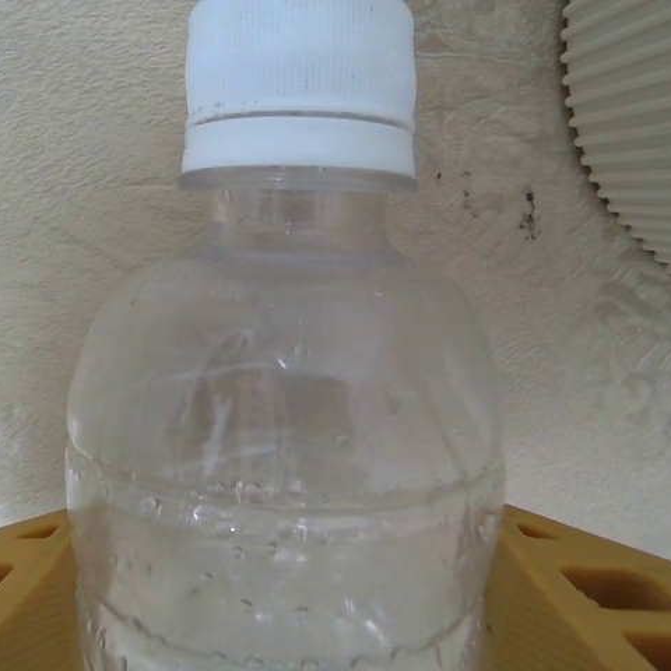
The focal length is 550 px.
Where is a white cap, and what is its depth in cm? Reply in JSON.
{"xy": [299, 83], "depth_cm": 6.9}
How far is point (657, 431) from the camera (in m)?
0.150
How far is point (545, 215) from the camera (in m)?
0.127
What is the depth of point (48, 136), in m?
0.097
